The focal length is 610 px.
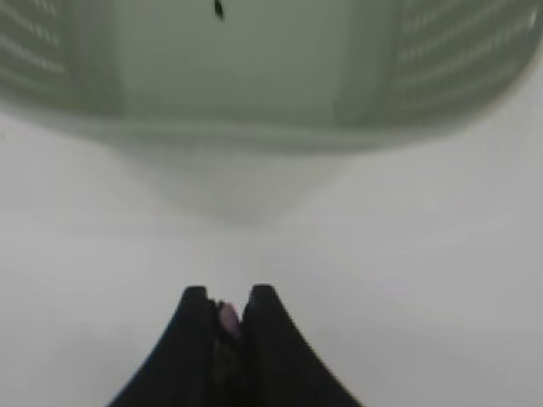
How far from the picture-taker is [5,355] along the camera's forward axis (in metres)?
0.217

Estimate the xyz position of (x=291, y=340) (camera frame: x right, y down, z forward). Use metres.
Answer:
(0.003, 0.021, 0.096)

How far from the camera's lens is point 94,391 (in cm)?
21.9

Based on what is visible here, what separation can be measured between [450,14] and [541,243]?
96 millimetres

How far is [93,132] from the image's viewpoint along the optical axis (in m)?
0.223

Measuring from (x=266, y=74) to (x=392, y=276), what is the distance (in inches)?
3.48

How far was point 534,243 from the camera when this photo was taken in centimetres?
23.3

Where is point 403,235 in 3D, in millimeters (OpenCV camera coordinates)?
(49, 12, 230)

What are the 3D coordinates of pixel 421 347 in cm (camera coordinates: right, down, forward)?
(5.4, 5.2, 22.8)

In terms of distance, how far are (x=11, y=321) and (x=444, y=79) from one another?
16.9 cm

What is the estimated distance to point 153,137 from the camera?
0.224 meters

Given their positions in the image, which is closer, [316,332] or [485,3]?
[485,3]

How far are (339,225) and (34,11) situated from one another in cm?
13.1

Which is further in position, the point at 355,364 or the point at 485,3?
the point at 355,364

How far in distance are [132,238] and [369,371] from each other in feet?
0.324

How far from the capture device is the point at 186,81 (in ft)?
0.739

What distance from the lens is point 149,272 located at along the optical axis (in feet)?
0.730

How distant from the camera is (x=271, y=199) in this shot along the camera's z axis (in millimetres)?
227

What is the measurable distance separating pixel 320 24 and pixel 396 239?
86mm

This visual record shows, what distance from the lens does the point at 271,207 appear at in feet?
0.744

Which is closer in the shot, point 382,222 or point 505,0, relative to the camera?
point 505,0
